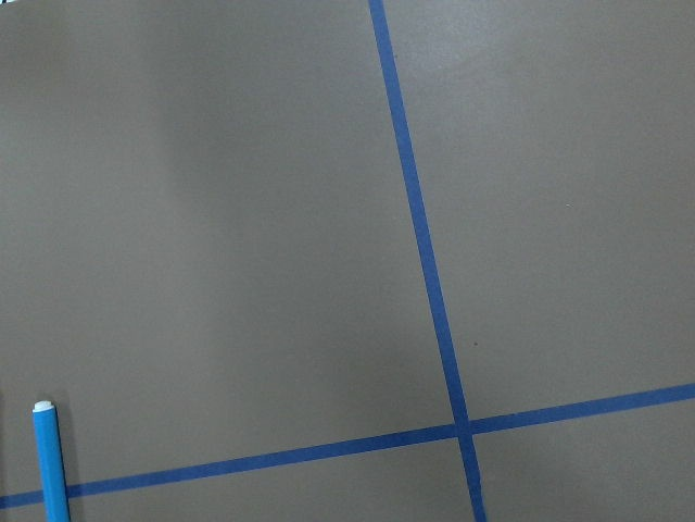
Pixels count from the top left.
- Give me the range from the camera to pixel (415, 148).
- 14.3 inches
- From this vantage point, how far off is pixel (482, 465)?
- 13.9 inches
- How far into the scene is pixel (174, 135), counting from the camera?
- 15.5 inches
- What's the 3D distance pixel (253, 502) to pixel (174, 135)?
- 11.4 inches
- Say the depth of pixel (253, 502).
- 14.9 inches
